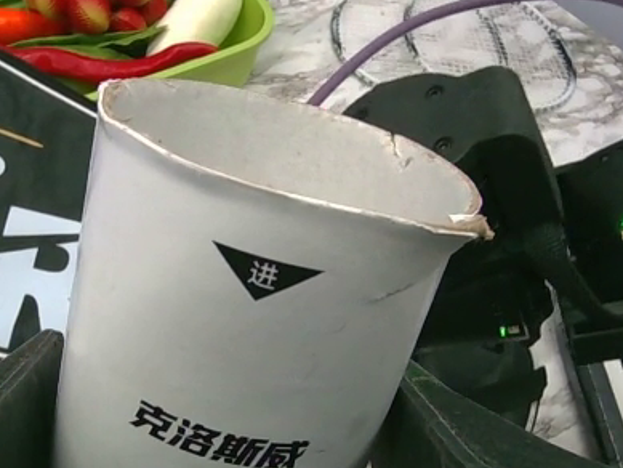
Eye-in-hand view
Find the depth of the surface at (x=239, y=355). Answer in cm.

8.8 cm

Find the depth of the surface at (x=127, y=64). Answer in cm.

55.8 cm

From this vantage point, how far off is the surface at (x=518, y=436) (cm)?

9.0 cm

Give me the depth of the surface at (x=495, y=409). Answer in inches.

16.0 in

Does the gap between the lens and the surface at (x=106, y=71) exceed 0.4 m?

Yes

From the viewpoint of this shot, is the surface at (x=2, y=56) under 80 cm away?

Yes

